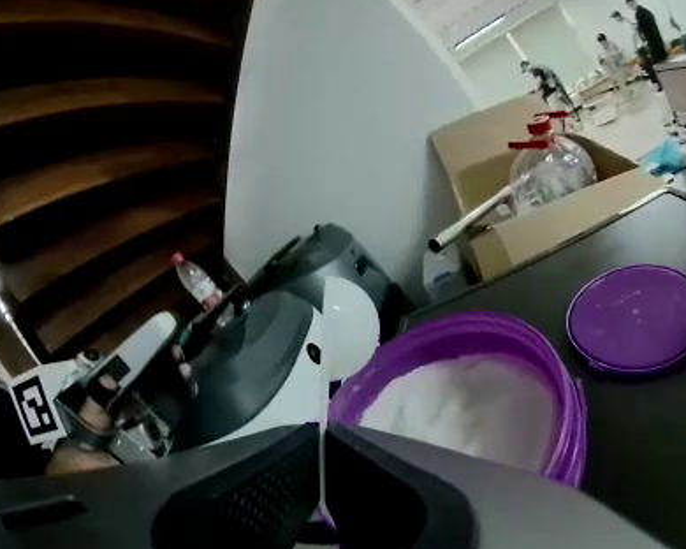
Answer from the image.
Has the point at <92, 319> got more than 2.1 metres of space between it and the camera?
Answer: No
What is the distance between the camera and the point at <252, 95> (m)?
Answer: It's 1.192 metres away.
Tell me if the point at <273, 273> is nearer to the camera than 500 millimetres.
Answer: No
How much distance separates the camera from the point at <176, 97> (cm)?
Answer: 89.8 centimetres, roughly.
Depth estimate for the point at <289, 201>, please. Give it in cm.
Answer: I'd say 146.3 centimetres.
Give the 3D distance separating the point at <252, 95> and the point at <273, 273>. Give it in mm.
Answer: My estimate is 947 millimetres.
